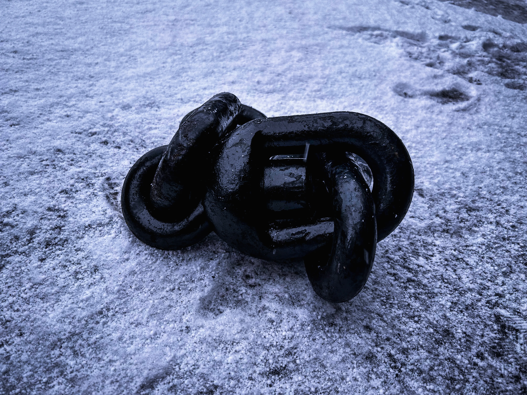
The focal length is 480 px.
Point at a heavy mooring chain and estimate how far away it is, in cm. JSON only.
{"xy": [275, 189], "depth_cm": 98.2}
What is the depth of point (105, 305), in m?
1.005
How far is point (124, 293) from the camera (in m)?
1.028
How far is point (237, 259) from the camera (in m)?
1.107
